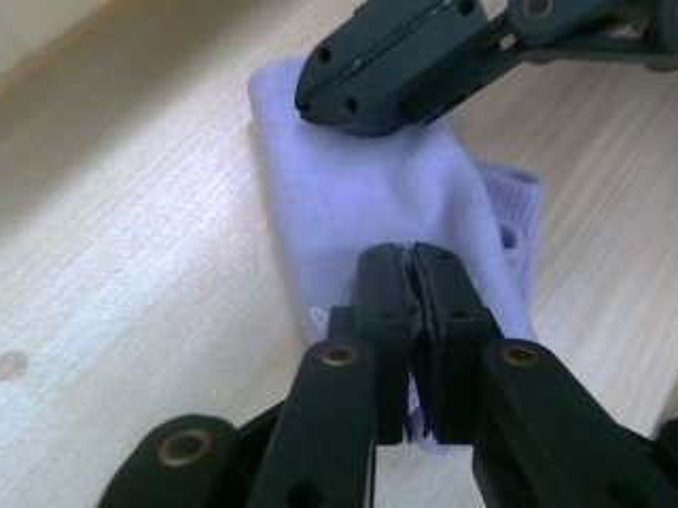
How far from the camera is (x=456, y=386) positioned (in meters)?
0.070

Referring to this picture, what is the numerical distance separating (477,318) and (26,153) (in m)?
0.109

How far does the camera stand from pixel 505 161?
0.142 meters

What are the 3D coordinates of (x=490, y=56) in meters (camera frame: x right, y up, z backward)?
(0.028, 0.037, -0.084)

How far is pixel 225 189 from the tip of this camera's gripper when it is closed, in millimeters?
51

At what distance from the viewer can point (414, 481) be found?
0.394 feet

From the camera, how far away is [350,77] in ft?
0.292

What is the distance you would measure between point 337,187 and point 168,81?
0.198 feet

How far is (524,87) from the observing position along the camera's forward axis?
14.8 centimetres

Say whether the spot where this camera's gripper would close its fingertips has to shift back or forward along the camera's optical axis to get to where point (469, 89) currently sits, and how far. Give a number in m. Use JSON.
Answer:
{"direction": "back", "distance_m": 0.024}

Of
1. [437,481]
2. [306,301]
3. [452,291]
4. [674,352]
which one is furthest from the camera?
[674,352]

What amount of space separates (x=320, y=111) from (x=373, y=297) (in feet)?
0.133

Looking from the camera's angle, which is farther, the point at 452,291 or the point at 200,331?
the point at 200,331

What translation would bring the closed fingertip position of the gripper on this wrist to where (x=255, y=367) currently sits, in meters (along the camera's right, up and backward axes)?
(-0.036, -0.021, -0.003)

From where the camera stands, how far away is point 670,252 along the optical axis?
15.1cm

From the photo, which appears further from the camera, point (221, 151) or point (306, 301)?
point (221, 151)

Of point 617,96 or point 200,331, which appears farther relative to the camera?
point 617,96

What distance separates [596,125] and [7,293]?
177 mm

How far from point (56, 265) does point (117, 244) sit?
1.4 cm

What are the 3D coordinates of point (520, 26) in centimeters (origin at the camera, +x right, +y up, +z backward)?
(3.1, 3.9, -7.7)

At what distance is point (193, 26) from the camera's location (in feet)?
0.412

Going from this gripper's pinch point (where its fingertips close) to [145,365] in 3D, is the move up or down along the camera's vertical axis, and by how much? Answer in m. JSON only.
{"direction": "down", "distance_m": 0.019}

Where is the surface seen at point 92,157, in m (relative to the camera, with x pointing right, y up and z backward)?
(-0.060, 0.024, -0.115)

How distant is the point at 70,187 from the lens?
113 mm

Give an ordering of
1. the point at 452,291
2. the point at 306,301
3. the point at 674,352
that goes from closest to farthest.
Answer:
1. the point at 452,291
2. the point at 306,301
3. the point at 674,352

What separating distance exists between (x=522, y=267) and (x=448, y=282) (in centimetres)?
3.6

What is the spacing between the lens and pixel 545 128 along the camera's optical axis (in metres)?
0.147
